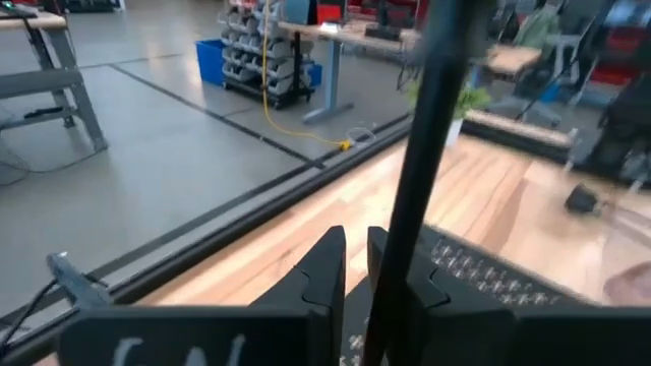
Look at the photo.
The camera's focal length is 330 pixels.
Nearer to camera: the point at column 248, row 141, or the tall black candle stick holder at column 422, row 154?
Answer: The tall black candle stick holder at column 422, row 154.
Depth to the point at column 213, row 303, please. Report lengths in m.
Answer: Roughly 0.363 m.
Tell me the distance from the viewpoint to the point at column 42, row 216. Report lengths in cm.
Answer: Roughly 172.1 cm.
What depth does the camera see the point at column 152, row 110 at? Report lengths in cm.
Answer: Roughly 295.0 cm.
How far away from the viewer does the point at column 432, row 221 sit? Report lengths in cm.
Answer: Roughly 50.1 cm.
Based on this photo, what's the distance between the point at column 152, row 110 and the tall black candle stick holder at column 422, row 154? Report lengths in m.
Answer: Roughly 3.375 m.
